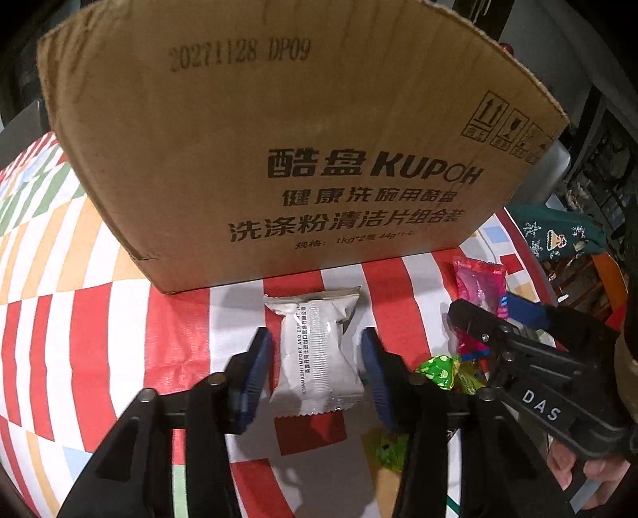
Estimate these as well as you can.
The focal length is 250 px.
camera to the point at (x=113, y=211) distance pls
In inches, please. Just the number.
2.5
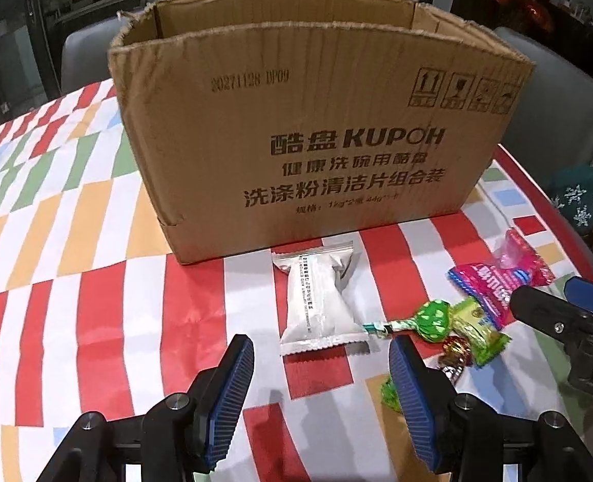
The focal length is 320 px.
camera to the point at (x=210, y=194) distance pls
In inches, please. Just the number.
6.5
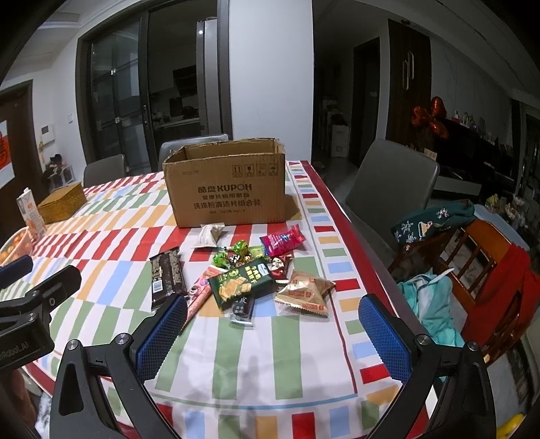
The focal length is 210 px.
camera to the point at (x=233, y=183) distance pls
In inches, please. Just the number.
14.5
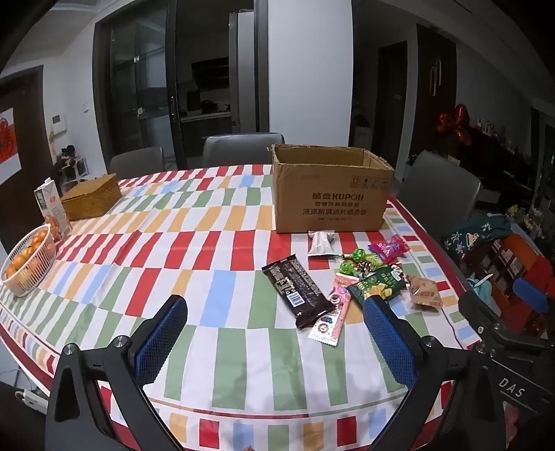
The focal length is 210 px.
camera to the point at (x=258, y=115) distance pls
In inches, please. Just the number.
52.9
